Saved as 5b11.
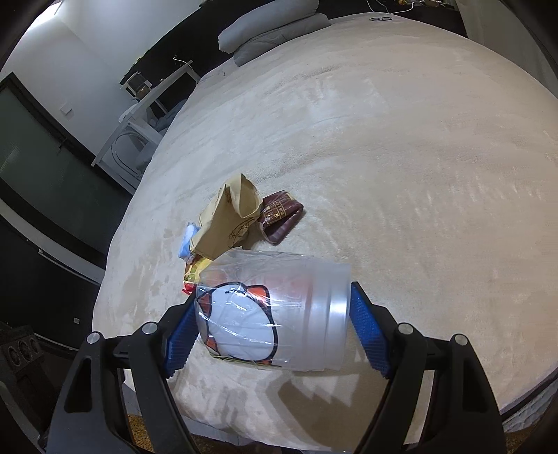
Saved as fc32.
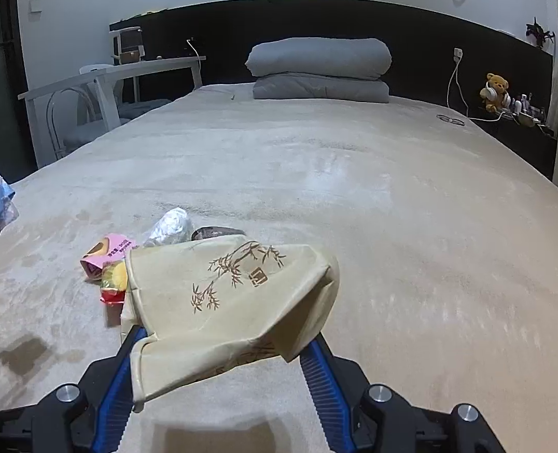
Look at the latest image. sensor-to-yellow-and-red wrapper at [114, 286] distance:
25 centimetres
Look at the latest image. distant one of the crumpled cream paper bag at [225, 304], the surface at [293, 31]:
The surface at [293, 31]
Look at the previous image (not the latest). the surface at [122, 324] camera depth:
34 centimetres
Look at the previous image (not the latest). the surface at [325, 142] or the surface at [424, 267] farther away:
The surface at [325, 142]
